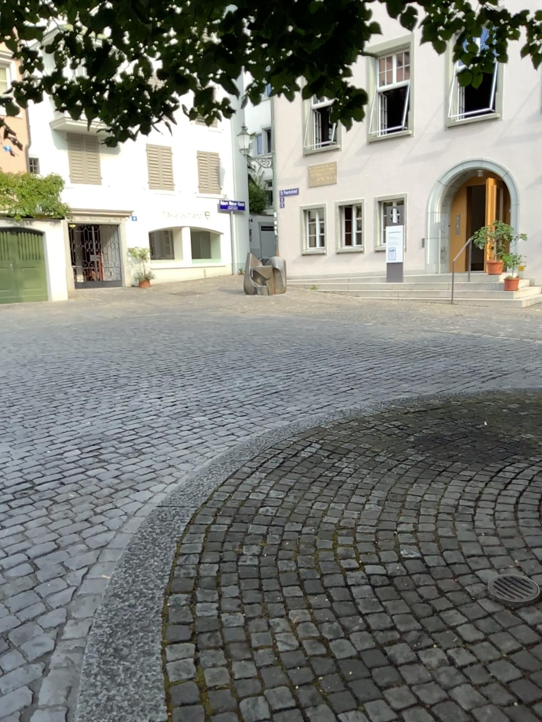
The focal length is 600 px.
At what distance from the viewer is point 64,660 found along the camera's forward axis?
2201 millimetres

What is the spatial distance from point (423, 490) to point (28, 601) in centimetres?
214

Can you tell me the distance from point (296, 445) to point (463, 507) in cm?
141

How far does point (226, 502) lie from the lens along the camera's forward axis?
335 centimetres

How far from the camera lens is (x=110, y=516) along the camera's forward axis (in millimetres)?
3410

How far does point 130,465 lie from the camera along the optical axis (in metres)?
4.22

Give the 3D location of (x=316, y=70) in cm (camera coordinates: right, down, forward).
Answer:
(27, -180, 373)

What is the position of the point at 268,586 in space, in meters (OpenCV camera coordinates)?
(-0.02, 0.96, 2.52)

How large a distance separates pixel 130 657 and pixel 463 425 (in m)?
3.35

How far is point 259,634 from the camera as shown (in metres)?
2.20

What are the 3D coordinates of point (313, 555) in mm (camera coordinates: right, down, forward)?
(191, 911, 2766)

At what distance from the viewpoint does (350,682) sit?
1.96 m

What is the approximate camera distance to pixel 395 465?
3.89 meters

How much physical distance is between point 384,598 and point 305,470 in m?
1.44

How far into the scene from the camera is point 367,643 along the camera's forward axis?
7.06 ft

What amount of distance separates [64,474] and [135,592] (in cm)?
188

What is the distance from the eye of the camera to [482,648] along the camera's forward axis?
2.11 metres
